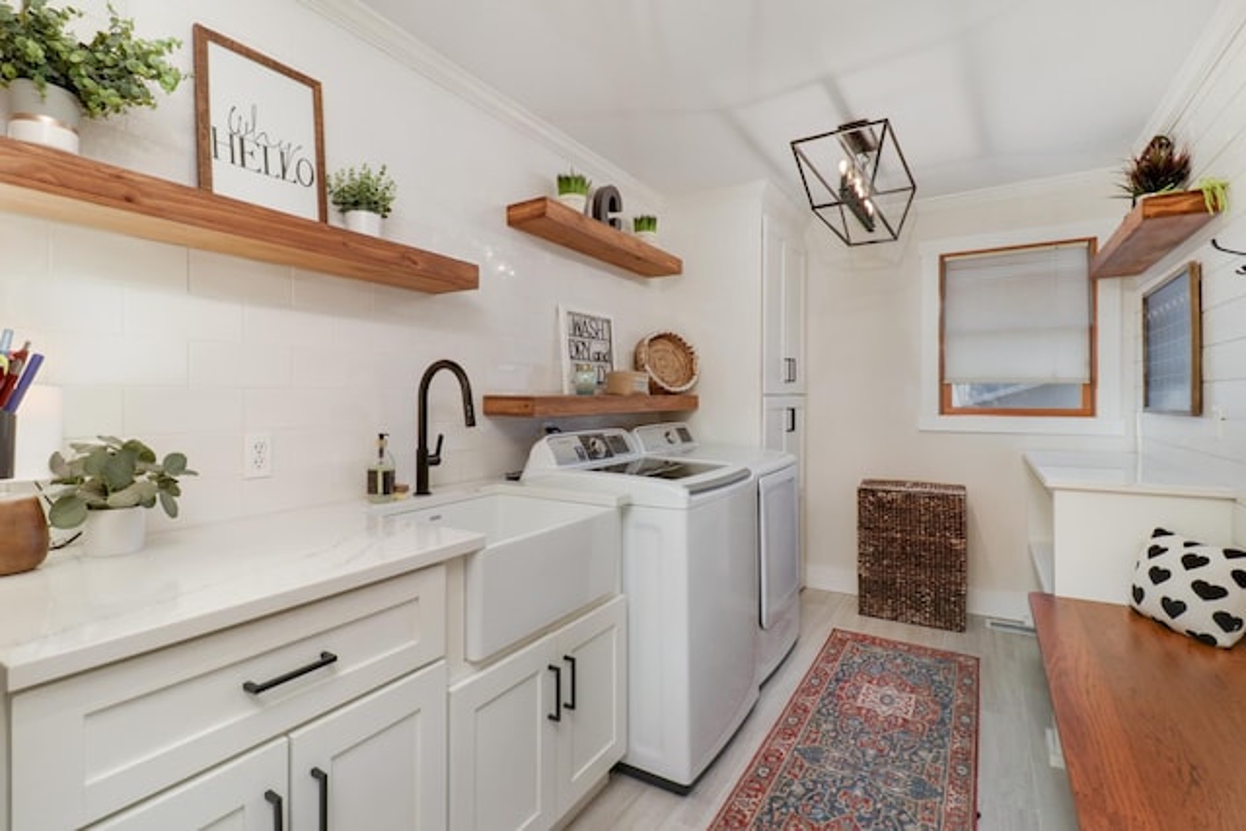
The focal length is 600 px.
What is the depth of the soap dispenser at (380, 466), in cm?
180.2
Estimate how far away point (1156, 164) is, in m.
2.189
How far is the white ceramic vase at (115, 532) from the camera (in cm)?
118.8
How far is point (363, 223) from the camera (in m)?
1.713
